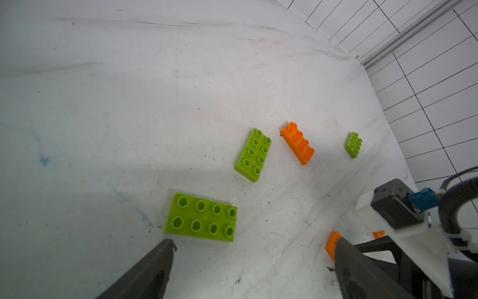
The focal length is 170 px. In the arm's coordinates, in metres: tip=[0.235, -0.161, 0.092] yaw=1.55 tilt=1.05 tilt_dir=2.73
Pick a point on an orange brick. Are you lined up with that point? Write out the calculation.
Orange brick: pixel (292, 135)
Spot straight below the gripper: (200, 242)
Offset right in the image: about 0.128 m
Offset up in the image: about 0.140 m
Image right, in the arm's axes = (cos(yaw), sin(yaw)) = (cos(1.55), sin(1.55)) = (0.021, 1.000)
Image up, in the arm's axes = (-sin(yaw), cos(yaw)) = (-1.000, 0.021)
Move = offset right * image right + offset up * image up = 0.128 * (0.021, 1.000) + 0.140 * (-1.000, 0.021) = (-0.137, 0.131) m
New position = tip + move = (0.235, -0.161) + (-0.137, 0.131) = (0.098, -0.030) m
Distance to move = sqrt((-0.137)^2 + 0.131^2) = 0.190 m
Lined up (within 0.02 m)? 0.190 >= 0.02, so no
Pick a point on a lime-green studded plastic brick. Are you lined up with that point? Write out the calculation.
Lime-green studded plastic brick: pixel (203, 218)
Spot straight below the gripper: (200, 242)
Offset right in the image: about -0.003 m
Offset up in the image: about 0.018 m
Image right, in the arm's axes = (cos(yaw), sin(yaw)) = (cos(1.55), sin(1.55)) = (0.021, 1.000)
Image up, in the arm's axes = (-sin(yaw), cos(yaw)) = (-1.000, 0.021)
Move = offset right * image right + offset up * image up = -0.003 * (0.021, 1.000) + 0.018 * (-1.000, 0.021) = (-0.018, -0.003) m
New position = tip + move = (0.235, -0.161) + (-0.018, -0.003) = (0.217, -0.164) m
Distance to move = sqrt((-0.018)^2 + (-0.003)^2) = 0.018 m
Lined up (within 0.02 m)? 0.018 < 0.02, so yes
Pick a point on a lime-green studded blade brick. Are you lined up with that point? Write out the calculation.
Lime-green studded blade brick: pixel (354, 142)
Spot straight below the gripper: (200, 242)
Offset right in the image: about 0.318 m
Offset up in the image: about 0.180 m
Image right, in the arm's axes = (cos(yaw), sin(yaw)) = (cos(1.55), sin(1.55)) = (0.021, 1.000)
Image up, in the arm's axes = (-sin(yaw), cos(yaw)) = (-1.000, 0.021)
Move = offset right * image right + offset up * image up = 0.318 * (0.021, 1.000) + 0.180 * (-1.000, 0.021) = (-0.173, 0.322) m
New position = tip + move = (0.235, -0.161) + (-0.173, 0.322) = (0.062, 0.161) m
Distance to move = sqrt((-0.173)^2 + 0.322^2) = 0.366 m
Lined up (within 0.02 m)? 0.366 >= 0.02, so no
